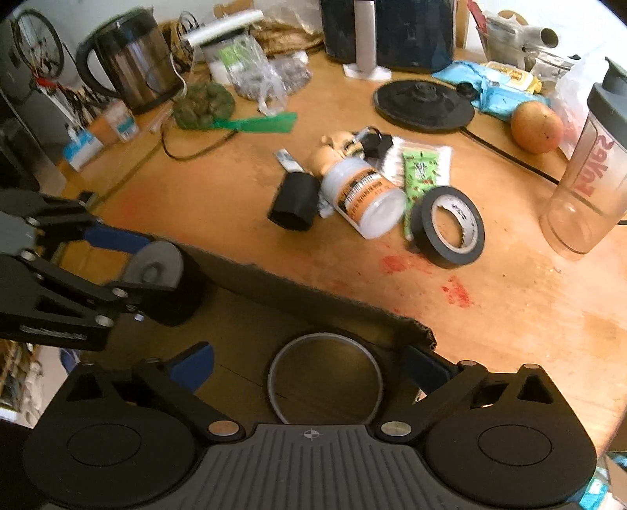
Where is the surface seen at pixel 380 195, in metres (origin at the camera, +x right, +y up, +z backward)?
(0.049, 0.065, -0.228)

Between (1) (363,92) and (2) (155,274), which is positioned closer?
(2) (155,274)

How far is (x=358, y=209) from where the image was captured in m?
0.236

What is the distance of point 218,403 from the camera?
0.214 meters

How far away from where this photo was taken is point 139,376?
0.072 m

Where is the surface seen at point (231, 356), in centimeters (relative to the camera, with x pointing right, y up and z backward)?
(-7.3, -6.8, -23.1)

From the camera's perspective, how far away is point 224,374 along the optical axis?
225 millimetres

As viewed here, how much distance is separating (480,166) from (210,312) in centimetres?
33.0

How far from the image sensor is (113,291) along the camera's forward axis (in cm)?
15.4

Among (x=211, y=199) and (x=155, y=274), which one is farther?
(x=211, y=199)

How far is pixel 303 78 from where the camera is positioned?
1.362ft

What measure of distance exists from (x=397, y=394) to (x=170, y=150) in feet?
1.479

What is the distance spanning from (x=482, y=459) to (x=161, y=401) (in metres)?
0.079

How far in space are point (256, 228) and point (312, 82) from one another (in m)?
0.314

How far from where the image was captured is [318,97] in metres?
0.391

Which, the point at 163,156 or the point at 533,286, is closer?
the point at 533,286

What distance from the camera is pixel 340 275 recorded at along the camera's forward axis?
0.251 m

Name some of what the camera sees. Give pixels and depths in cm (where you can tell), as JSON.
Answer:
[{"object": "black block", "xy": [293, 200], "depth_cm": 25.6}, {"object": "kettle", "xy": [129, 59]}, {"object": "white orange-labelled bottle", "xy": [365, 196], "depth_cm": 23.1}, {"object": "black tape roll", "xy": [449, 228], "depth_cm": 25.0}, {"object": "round fruit", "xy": [537, 128], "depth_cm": 25.5}, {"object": "green net bag", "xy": [203, 106]}]
